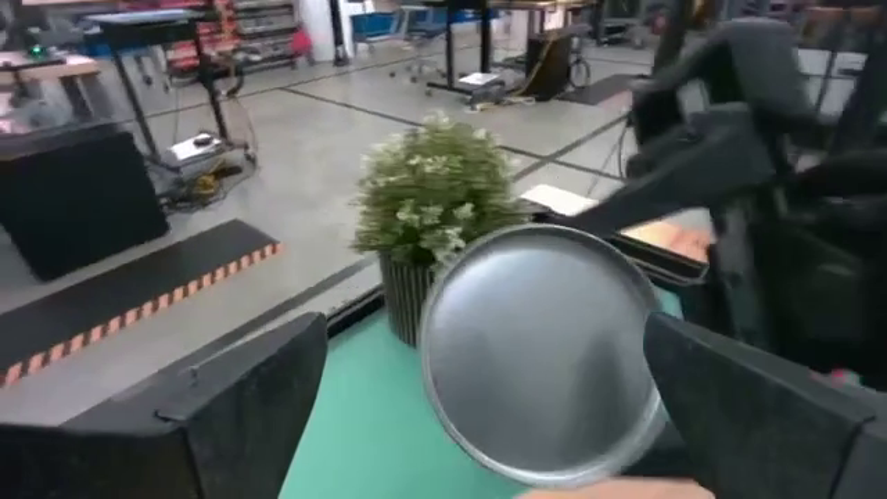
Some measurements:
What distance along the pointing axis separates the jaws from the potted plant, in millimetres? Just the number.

287

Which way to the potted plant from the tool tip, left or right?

left

